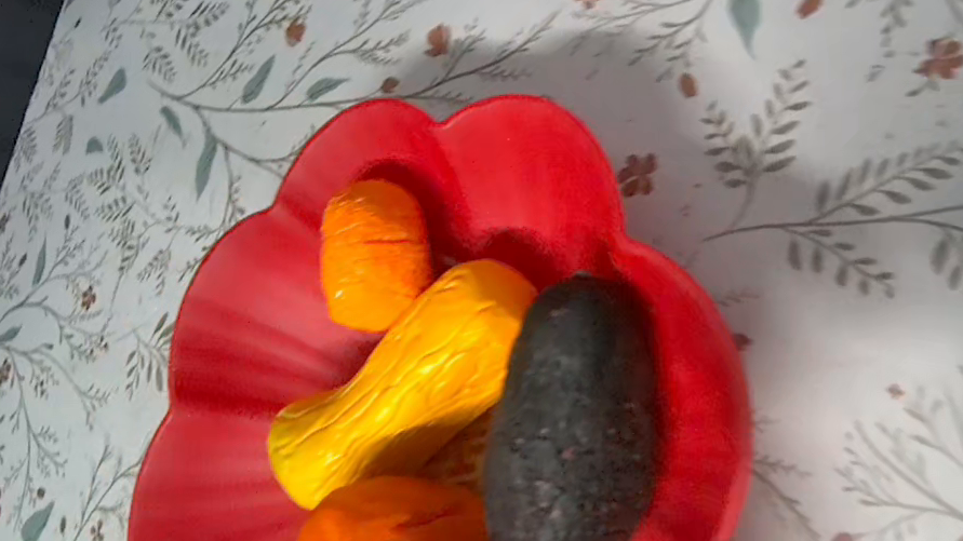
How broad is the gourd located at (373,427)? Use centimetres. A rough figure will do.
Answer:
4 centimetres
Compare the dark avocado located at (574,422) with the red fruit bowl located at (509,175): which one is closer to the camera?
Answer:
Closer: the dark avocado
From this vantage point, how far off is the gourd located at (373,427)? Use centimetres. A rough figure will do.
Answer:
Roughly 25 centimetres from the viewpoint.
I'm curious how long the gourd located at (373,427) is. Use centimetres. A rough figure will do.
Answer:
That's around 11 centimetres.
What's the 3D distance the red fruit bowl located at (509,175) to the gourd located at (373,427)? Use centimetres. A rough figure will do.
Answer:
The distance is about 9 centimetres.
